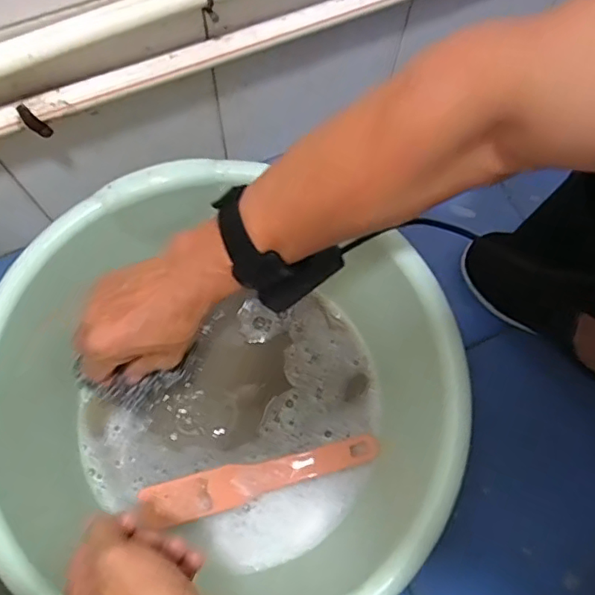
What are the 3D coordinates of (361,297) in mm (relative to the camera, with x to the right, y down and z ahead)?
(65, 0, 555)

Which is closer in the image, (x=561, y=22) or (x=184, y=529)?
(x=561, y=22)

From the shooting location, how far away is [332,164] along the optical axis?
0.295m

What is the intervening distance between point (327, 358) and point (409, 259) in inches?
6.36

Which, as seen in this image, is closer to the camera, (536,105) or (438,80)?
(536,105)

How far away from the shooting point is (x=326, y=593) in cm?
49.4

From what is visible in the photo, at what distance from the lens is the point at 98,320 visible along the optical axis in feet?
1.324

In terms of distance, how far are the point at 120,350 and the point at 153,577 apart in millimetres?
159

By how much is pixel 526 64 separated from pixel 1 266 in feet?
1.855

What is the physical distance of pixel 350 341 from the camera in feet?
1.876

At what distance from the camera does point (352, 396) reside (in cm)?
55.6

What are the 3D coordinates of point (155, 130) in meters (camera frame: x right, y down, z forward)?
(-0.137, -0.161, 0.532)

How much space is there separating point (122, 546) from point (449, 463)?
232 millimetres

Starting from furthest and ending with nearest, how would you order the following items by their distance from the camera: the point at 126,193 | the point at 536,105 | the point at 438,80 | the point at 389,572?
the point at 126,193 → the point at 389,572 → the point at 438,80 → the point at 536,105

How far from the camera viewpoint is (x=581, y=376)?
0.565 m

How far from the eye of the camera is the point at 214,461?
531 mm

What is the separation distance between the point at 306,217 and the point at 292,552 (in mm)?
333

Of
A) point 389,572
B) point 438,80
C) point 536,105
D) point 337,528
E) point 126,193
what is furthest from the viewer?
point 337,528

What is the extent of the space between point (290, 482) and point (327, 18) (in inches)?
16.26

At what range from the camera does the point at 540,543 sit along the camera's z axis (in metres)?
0.537

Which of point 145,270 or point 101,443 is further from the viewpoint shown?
point 101,443

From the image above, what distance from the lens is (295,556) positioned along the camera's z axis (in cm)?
50.4

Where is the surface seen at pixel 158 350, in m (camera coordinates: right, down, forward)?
(-0.103, 0.040, 0.411)
